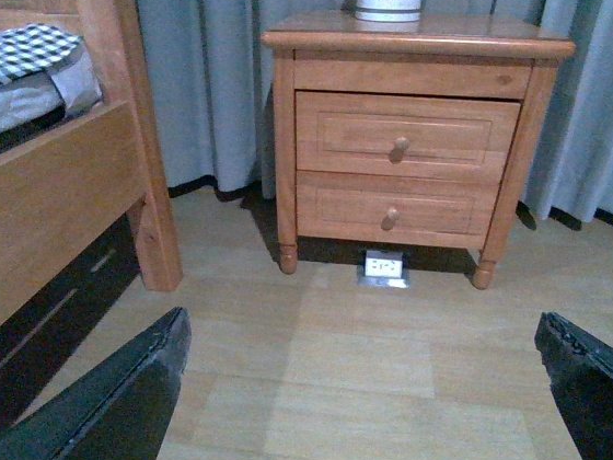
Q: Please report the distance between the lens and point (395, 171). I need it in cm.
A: 80.3 cm
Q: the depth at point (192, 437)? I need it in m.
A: 0.625 m
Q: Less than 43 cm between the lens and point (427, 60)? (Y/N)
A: N
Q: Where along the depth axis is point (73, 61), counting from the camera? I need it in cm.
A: 60.6 cm
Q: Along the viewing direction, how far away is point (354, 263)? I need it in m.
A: 0.994 m
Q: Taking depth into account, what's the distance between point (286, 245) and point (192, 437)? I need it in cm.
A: 41.2 cm
